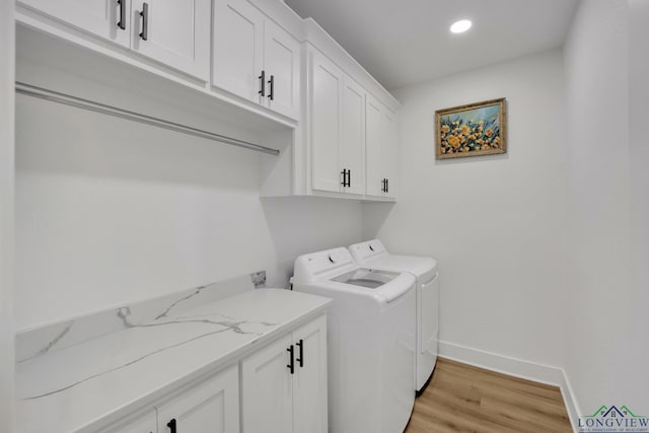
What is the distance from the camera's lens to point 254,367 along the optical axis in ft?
3.66

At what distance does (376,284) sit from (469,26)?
1893mm

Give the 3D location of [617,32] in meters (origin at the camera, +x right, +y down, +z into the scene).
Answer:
(1.14, -0.72, 1.14)

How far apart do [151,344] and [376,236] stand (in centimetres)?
238

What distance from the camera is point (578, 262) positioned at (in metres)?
1.88

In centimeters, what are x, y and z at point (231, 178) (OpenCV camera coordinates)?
(-53, -22, 168)

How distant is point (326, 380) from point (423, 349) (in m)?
0.95

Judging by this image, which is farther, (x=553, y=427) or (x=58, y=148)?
(x=553, y=427)

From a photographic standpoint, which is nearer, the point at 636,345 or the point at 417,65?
the point at 636,345

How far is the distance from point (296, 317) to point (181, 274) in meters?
0.61

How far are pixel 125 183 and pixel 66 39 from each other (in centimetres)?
55

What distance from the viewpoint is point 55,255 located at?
103 centimetres

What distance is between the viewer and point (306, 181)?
5.66ft

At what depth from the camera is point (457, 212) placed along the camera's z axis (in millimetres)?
2674

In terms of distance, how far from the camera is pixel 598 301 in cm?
142

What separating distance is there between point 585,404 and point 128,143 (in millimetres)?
2738

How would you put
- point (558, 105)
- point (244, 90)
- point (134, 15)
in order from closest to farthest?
point (134, 15)
point (244, 90)
point (558, 105)

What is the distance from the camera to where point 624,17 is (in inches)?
41.7

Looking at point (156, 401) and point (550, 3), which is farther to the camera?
point (550, 3)

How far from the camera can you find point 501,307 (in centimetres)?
251

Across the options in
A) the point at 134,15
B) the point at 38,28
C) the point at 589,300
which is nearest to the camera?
the point at 38,28

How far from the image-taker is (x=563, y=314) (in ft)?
7.45

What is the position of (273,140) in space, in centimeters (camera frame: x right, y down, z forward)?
(-31, -46, 178)
